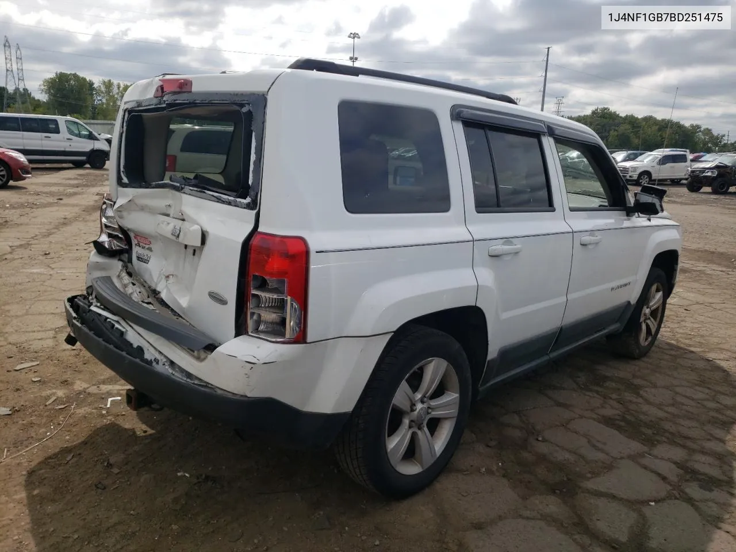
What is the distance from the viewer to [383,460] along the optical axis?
2.49 m

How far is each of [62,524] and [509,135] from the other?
2883mm

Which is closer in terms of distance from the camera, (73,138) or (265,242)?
(265,242)

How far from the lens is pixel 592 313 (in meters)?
3.88

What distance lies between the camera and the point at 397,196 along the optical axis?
2.47 metres

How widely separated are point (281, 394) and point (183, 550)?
2.62 ft

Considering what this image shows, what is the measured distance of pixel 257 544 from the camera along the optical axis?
234 cm

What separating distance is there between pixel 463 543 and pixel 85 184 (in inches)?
662

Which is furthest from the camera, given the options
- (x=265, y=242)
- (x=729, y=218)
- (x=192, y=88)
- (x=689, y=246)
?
(x=729, y=218)

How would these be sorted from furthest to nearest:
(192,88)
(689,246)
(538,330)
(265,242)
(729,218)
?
1. (729,218)
2. (689,246)
3. (538,330)
4. (192,88)
5. (265,242)

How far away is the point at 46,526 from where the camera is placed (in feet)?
7.77

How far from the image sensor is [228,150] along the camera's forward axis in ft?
8.52

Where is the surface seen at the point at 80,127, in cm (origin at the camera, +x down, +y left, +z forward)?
(-550, 1062, 2083)

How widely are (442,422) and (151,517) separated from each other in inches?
55.5

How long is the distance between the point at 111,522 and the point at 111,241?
1442 mm

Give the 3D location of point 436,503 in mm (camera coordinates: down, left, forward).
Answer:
(1089, -326, 2697)

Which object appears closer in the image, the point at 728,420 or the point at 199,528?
the point at 199,528

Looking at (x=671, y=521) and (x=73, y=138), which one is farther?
(x=73, y=138)

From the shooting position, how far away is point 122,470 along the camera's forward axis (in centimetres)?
278

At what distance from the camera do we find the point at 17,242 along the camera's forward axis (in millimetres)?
7699

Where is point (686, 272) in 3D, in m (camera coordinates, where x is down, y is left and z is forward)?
(-0.05, -4.70, 8.30)

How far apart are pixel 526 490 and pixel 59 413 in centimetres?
265

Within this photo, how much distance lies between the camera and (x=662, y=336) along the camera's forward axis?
548 centimetres
